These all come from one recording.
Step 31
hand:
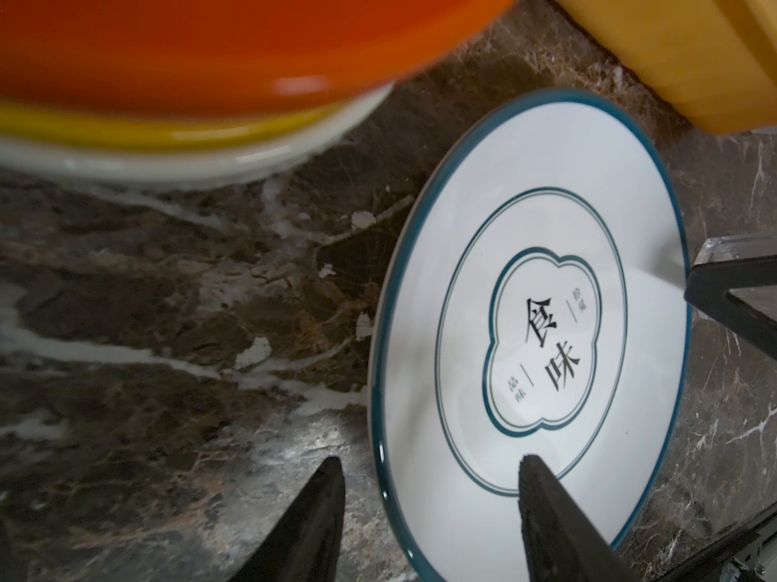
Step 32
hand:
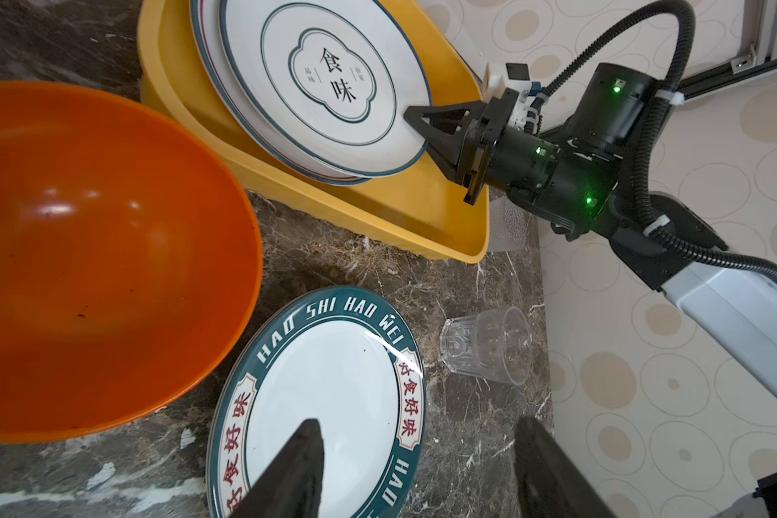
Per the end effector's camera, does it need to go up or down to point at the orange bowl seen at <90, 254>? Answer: The answer is up.
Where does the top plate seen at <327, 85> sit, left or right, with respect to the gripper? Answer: I'd say left.
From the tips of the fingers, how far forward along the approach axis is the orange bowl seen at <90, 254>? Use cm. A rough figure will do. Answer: About 8 cm, forward only.
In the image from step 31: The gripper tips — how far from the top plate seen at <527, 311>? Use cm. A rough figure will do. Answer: It measures 8 cm.
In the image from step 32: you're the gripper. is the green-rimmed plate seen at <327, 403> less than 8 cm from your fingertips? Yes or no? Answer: No.
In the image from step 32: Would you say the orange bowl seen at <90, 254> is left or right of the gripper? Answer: Left!
